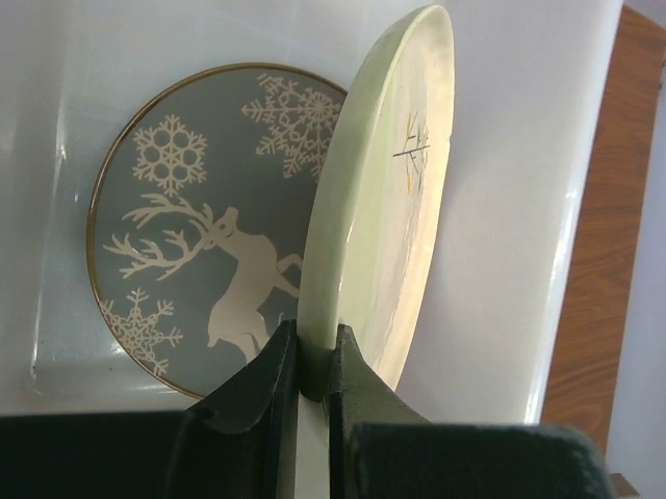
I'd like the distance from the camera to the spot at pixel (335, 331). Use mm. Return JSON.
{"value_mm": 114}
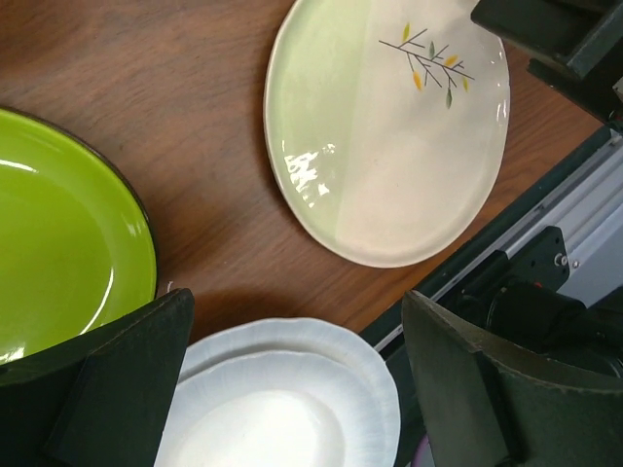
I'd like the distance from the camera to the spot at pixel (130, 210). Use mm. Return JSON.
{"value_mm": 186}
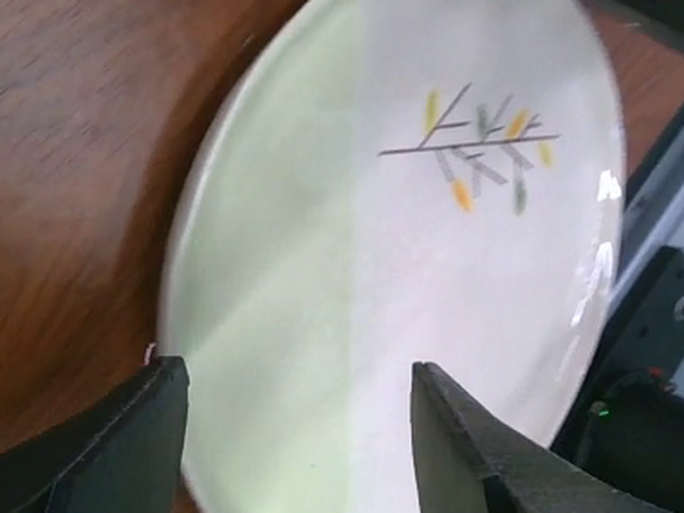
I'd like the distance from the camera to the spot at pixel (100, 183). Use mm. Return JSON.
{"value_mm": 157}
